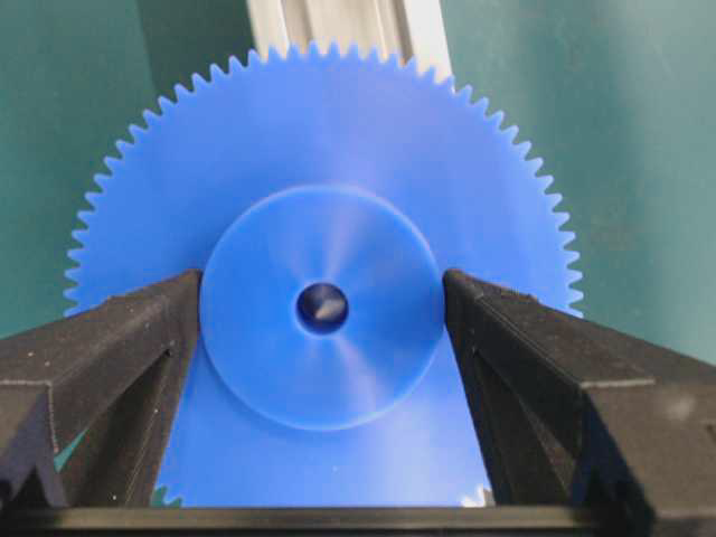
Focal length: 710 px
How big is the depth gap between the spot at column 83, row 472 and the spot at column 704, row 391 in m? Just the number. 0.033
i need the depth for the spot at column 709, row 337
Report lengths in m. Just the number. 0.264
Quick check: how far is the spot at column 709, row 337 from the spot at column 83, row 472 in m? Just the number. 0.229
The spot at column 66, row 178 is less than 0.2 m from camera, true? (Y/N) N
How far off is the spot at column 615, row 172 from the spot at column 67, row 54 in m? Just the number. 0.207
